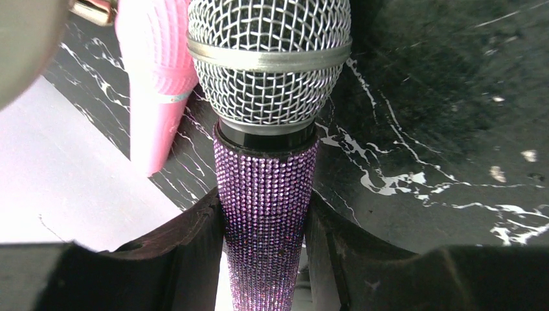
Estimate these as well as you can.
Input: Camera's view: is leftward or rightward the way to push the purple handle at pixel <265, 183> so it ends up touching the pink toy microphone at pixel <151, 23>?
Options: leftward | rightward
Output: leftward
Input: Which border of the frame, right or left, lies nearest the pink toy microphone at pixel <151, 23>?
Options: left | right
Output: left
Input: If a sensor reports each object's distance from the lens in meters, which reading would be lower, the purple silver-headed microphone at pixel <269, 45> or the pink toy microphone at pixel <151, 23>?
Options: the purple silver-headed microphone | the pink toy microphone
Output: the purple silver-headed microphone
